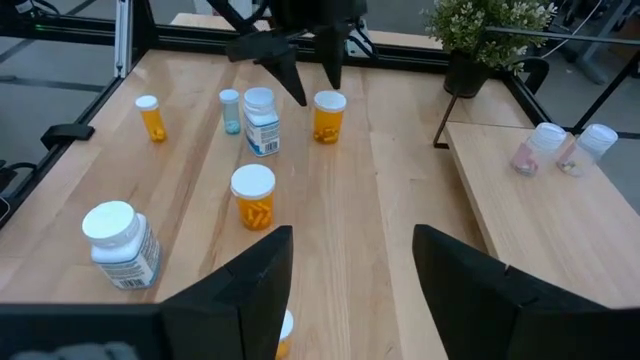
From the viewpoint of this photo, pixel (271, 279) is 7.6 centimeters away.
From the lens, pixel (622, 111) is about 224.3 centimeters away.
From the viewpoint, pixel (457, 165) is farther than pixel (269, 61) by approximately 7.1 centimeters.
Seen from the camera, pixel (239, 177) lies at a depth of 33.5 centimeters.
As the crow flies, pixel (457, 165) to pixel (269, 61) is 26.6 centimeters.
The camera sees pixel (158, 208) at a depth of 37.8 centimeters.
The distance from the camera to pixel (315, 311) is 31.3 centimeters.
